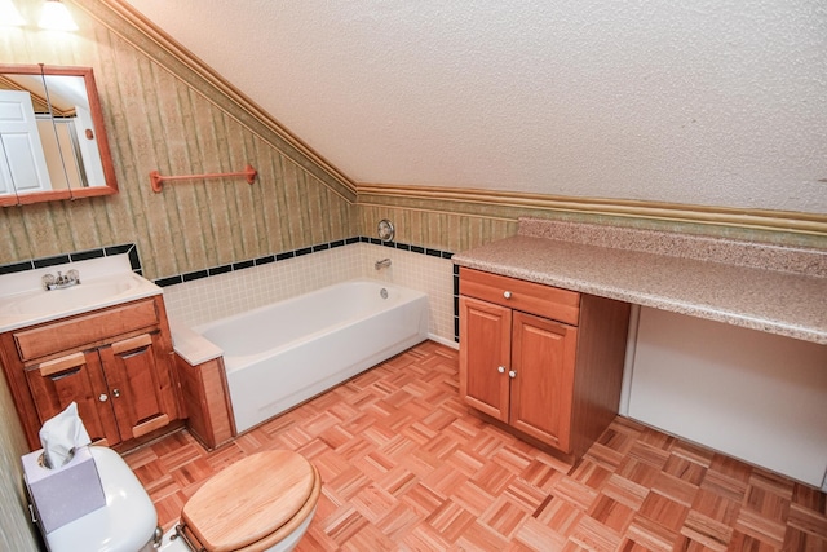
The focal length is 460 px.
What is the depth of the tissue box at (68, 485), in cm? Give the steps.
Opposite edges: (38, 450), (61, 527)
Real size ≈ 18.0 cm
Size in the image = √((61 - 38)² + (527 - 450)²) = 80 px
Distance = focal length · real size / size in the image = 460 · 18.0 / 80 = 103.5 cm
